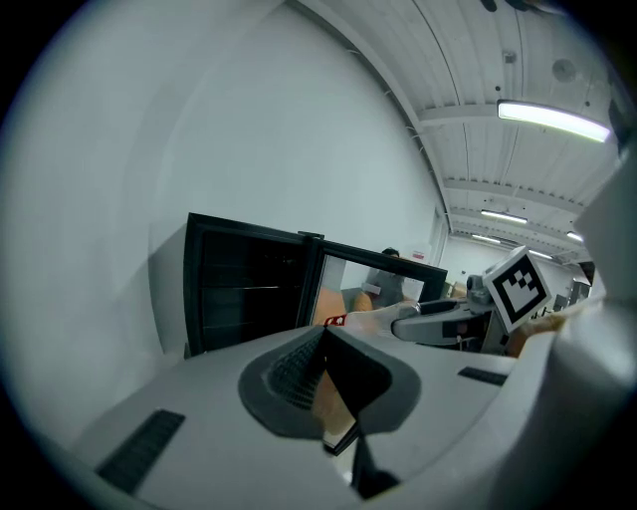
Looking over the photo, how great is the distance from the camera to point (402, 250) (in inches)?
78.92

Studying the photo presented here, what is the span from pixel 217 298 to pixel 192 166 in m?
0.572

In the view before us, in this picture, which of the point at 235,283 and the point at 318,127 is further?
the point at 318,127

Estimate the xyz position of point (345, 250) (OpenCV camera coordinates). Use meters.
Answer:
(0.071, -0.008, 0.431)

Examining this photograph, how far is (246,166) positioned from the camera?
1.945 feet

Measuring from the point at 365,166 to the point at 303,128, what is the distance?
616mm

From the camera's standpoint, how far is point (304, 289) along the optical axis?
1.602 feet

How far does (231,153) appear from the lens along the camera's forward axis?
53.2cm

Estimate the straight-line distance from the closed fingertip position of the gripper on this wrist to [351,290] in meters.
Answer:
0.363

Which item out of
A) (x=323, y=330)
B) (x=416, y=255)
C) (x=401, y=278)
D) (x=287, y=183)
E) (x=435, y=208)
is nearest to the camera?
(x=323, y=330)

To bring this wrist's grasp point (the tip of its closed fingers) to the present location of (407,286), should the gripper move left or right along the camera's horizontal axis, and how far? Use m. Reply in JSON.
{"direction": "right", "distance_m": 0.218}

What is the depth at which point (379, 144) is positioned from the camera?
3.834 ft

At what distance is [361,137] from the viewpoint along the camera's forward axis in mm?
1005

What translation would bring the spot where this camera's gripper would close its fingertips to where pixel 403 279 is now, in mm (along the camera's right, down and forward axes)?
(208, 15, 254)

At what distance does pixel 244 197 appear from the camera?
628 mm

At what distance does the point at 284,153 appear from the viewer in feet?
2.254

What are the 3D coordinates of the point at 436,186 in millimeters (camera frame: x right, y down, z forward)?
(2573, -1494, 2725)

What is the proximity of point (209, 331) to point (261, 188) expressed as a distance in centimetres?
73.1

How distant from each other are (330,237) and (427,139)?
6.768 feet

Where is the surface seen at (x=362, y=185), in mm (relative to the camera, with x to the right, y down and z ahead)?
(335, -550, 1138)

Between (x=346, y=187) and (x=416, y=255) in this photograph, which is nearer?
(x=346, y=187)

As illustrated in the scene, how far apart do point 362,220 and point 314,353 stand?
1250mm

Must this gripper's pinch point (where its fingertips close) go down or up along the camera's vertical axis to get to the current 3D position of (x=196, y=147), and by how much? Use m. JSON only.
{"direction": "up", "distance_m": 0.481}

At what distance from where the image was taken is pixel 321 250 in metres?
0.470

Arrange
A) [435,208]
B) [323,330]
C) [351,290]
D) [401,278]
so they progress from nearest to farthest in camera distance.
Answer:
[323,330] → [401,278] → [351,290] → [435,208]

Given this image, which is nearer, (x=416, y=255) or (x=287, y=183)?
(x=287, y=183)

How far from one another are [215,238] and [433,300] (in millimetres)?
580
